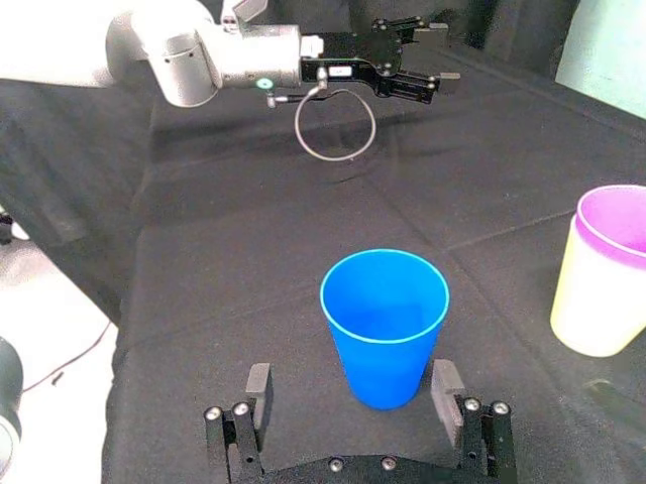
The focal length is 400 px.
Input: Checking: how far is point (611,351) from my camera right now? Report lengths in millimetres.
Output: 245 millimetres
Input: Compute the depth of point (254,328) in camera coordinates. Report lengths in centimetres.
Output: 29.4 centimetres
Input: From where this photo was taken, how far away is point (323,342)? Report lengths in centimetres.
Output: 27.9 centimetres
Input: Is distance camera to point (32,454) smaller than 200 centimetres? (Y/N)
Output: Y
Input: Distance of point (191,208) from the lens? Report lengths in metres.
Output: 0.423 metres
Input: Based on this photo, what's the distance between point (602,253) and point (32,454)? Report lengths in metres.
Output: 1.224 metres
